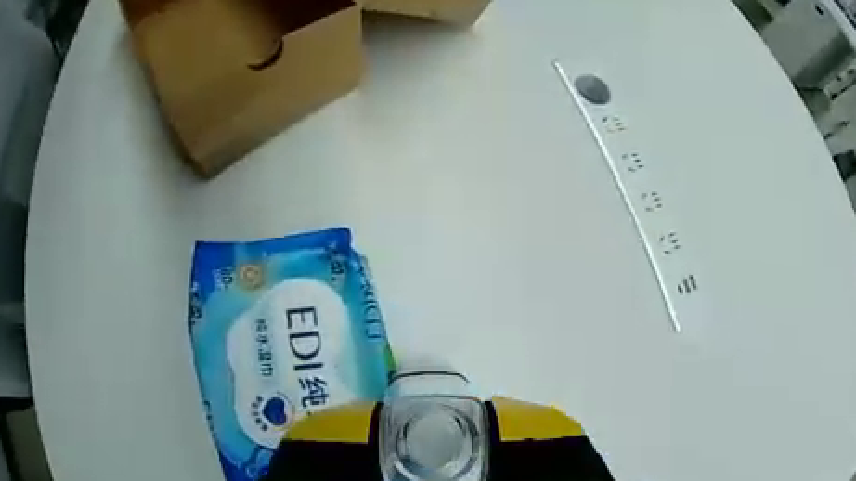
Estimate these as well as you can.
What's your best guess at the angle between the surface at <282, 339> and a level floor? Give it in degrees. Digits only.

6

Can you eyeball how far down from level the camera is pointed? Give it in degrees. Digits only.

71

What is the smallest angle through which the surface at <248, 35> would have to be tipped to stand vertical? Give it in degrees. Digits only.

89

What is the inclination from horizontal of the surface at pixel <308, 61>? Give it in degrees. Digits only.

90

